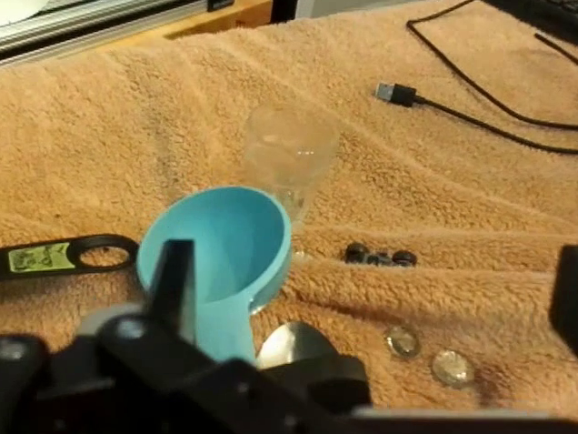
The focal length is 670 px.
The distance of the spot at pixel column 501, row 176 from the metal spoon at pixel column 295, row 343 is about 9.1 inches.
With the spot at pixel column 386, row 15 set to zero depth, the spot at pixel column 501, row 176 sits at -7.0 inches.
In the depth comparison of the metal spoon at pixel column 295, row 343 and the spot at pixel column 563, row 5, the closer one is the metal spoon at pixel column 295, row 343.
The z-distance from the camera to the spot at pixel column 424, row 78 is 22.0 inches.
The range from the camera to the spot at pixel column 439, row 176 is 17.6 inches.
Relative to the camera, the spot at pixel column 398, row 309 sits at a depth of 12.8 inches.
